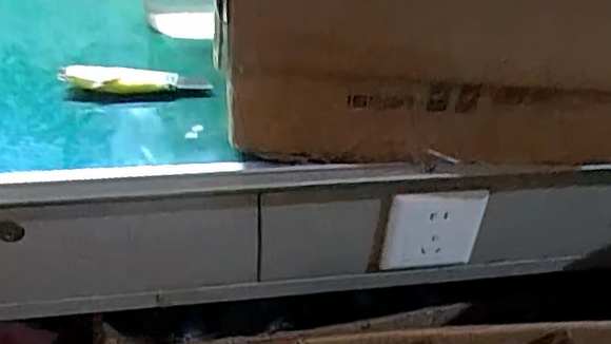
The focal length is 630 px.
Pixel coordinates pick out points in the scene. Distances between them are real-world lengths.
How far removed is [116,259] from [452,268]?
29.0 centimetres

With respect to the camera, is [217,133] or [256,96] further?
[217,133]

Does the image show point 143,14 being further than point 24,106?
Yes

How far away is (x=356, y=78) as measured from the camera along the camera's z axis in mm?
409

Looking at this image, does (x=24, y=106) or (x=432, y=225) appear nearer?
(x=24, y=106)

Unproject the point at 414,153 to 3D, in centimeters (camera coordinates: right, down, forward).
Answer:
(7.7, -1.3, 45.0)

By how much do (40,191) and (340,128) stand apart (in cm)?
20.5

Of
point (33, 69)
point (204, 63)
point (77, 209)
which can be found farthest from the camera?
point (204, 63)

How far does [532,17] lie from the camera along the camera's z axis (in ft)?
2.059

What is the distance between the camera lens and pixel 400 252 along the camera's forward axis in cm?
54.5

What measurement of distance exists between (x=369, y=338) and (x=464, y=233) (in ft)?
0.414

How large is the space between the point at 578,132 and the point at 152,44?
376 millimetres

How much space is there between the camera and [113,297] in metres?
0.523

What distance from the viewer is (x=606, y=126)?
44.6cm

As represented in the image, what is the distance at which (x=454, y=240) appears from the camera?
54.4 centimetres

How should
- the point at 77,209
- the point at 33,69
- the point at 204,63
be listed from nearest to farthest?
the point at 77,209 → the point at 33,69 → the point at 204,63

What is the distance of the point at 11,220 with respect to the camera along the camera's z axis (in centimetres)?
46.3

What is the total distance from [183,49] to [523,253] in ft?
1.193

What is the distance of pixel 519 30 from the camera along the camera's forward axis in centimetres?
63.1

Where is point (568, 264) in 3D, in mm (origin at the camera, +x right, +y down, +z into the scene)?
(250, 88, 603)

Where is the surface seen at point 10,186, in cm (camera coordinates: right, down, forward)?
(-19.3, 0.9, 41.4)

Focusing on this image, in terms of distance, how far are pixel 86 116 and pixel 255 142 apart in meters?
0.139

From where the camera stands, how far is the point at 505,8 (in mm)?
598
